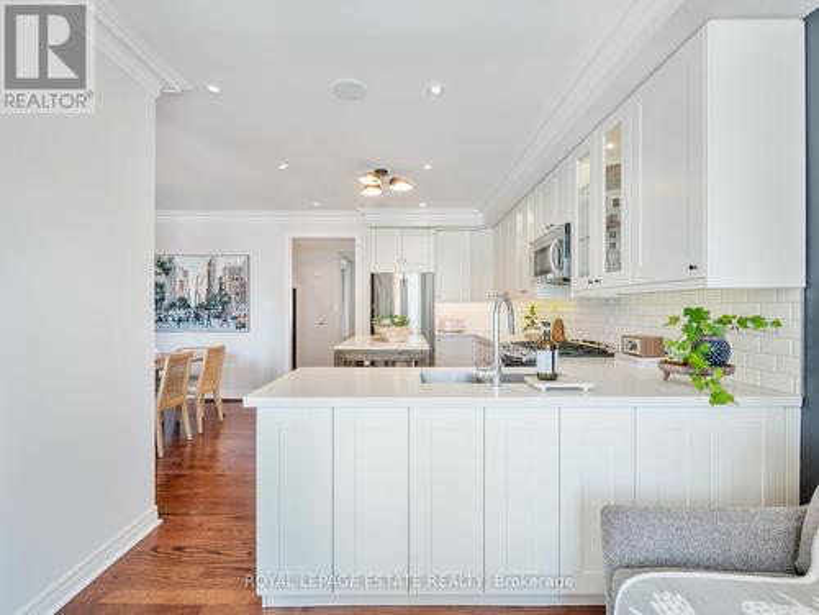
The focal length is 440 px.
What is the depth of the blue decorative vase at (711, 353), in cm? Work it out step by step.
Opposite edges: (696, 345), (730, 345)
True size ≈ 13.9 cm
Size in the image = 730 − 696 = 34 px
Depth = focal length × true size / size in the image = 440 × 13.9 / 34 = 179.9 cm
